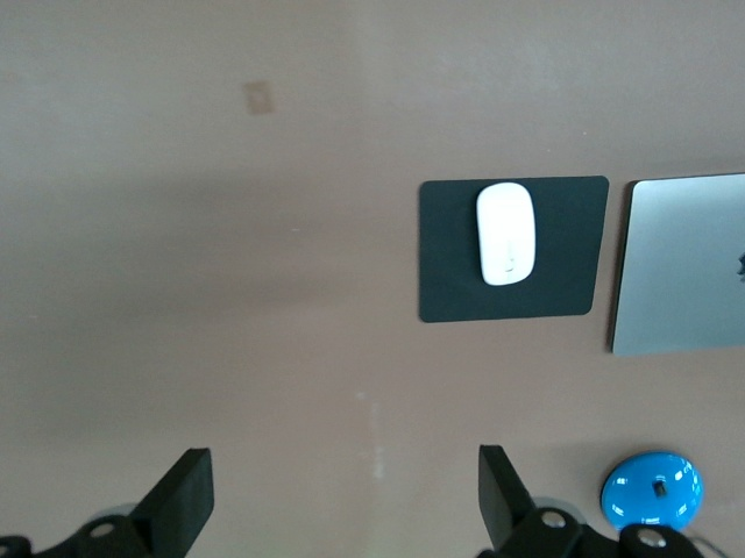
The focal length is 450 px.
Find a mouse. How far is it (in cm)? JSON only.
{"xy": [506, 234], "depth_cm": 48.4}
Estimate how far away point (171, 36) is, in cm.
41.2
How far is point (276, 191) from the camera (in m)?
0.467
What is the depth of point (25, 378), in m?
0.523
